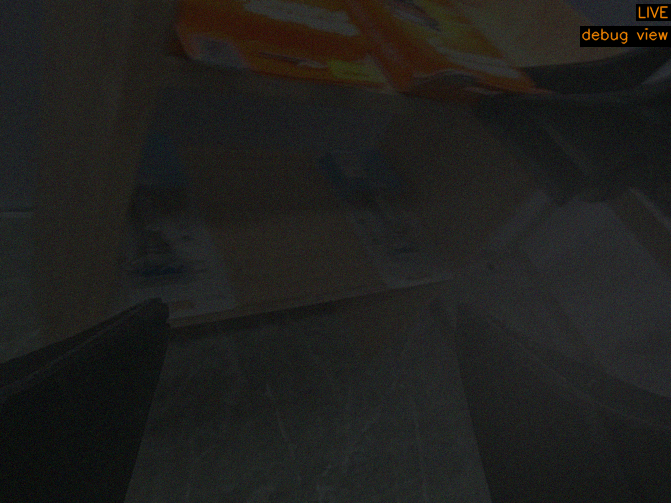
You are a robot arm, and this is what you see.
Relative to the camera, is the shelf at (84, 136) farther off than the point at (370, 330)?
Nope

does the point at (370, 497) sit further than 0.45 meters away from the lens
Yep

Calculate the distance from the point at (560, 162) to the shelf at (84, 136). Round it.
0.27 meters

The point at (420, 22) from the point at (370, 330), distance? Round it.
0.46 meters

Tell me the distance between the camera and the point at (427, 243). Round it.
0.58 meters

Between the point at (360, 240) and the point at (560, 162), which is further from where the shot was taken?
The point at (360, 240)

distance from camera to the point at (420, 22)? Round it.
0.32 meters

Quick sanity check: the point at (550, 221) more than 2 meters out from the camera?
Nope

